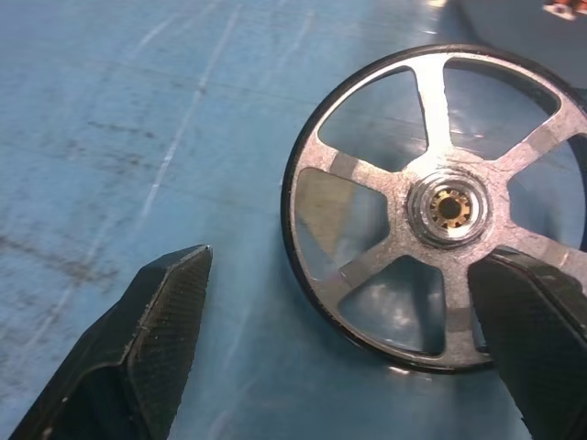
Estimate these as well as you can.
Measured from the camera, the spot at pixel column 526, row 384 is 7 centimetres away.
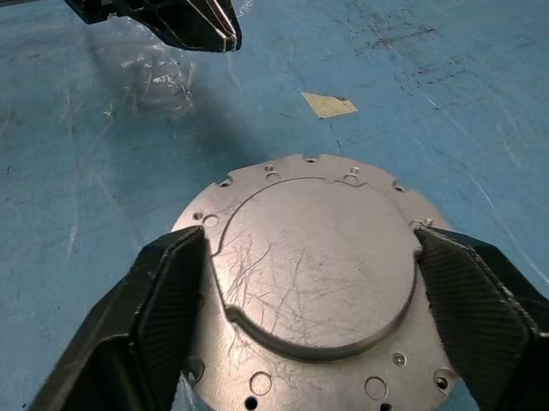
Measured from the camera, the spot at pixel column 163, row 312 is 7 centimetres away.
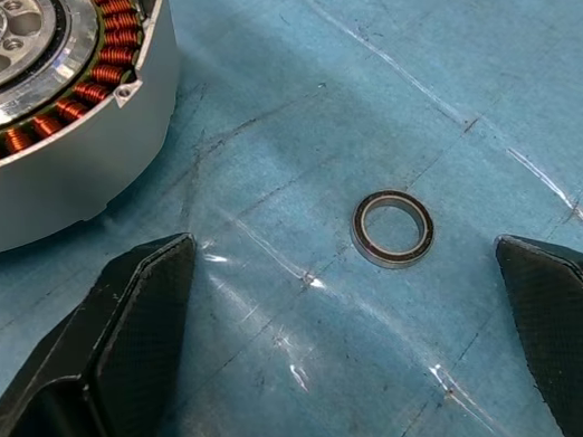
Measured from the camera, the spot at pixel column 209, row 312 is 10 centimetres away.
